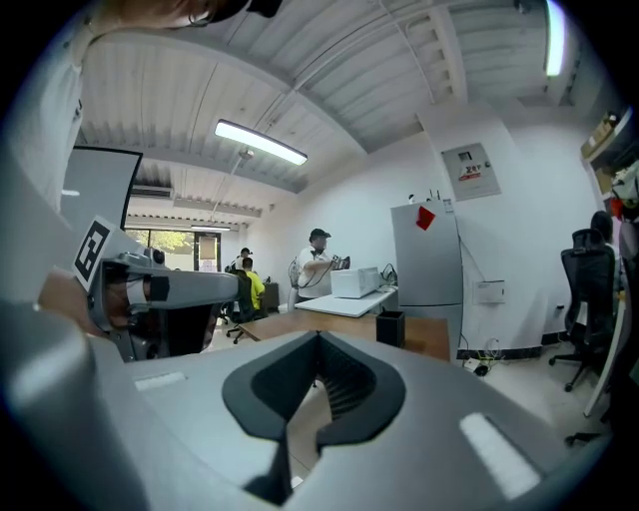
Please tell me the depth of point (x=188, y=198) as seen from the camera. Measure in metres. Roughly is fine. approximately 2.9 m
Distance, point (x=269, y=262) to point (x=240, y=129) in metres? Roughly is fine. approximately 3.3 m
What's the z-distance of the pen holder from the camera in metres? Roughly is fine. approximately 0.5 m
